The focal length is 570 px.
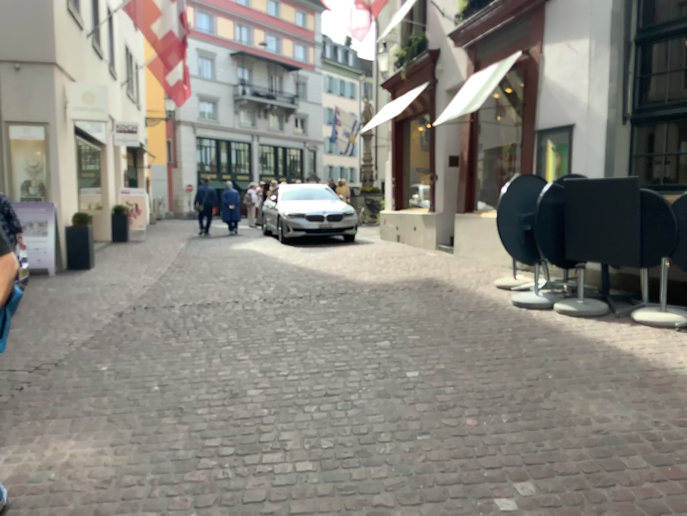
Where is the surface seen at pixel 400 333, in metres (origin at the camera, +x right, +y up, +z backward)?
(0.52, -0.63, -4.76)

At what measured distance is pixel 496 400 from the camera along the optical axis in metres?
3.22

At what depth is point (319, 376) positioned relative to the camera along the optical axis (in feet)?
12.5

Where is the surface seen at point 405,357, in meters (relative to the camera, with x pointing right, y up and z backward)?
(0.49, -0.72, -4.10)

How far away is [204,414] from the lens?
10.7ft

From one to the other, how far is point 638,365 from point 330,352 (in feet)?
6.92

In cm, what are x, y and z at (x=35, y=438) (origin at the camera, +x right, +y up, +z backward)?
(-162, -96, -304)

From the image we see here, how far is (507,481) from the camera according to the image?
2.39 metres

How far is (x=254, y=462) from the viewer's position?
8.78 ft

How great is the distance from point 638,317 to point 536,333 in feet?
3.38

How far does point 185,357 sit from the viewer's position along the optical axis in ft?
14.4

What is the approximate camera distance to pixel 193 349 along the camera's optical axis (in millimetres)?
4590

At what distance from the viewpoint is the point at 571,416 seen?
2.96m

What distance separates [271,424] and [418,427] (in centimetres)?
79

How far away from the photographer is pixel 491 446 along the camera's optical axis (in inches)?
106

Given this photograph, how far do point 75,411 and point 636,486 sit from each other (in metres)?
2.98
